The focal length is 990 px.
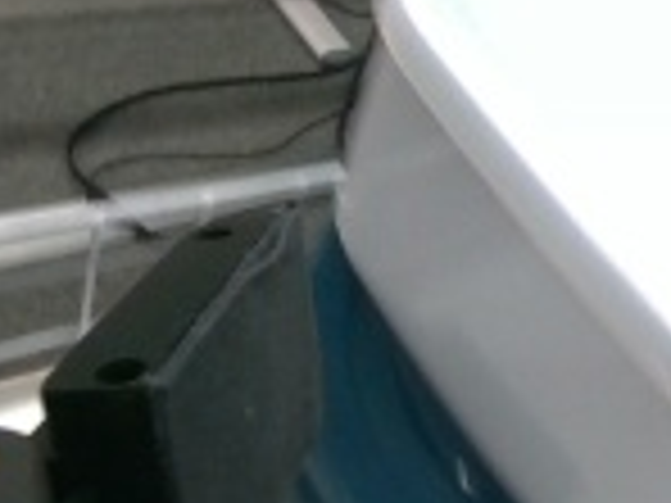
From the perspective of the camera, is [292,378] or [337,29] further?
[337,29]

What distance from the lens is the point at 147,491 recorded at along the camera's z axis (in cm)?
7.9

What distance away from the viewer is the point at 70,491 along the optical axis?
80 mm

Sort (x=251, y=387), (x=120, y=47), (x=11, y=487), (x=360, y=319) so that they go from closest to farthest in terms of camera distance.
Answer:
(x=11, y=487) < (x=251, y=387) < (x=360, y=319) < (x=120, y=47)

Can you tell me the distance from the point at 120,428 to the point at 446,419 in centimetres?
12.2

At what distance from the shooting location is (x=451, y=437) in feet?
0.62

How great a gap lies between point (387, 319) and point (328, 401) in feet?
0.08

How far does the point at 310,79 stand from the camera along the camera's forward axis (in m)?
1.78

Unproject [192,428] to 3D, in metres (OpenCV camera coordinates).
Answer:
(-0.011, 0.014, 0.082)

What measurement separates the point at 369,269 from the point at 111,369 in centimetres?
13.1

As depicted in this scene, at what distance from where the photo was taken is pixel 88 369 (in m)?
0.08

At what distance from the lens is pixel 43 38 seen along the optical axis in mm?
1681

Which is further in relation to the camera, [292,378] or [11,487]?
[292,378]

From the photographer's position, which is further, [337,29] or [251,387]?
[337,29]

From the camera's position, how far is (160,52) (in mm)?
1730

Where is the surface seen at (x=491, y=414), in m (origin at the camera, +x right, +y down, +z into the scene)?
(0.030, 0.031, 0.187)

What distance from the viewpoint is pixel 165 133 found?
5.212ft

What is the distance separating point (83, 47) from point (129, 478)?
1.68 m

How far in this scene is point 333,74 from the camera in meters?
1.81

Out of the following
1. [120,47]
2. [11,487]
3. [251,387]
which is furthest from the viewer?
[120,47]

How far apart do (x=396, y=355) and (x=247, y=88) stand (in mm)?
1548

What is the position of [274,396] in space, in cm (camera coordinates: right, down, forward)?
(-0.6, 1.5, 10.3)

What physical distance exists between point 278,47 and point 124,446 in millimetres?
1788
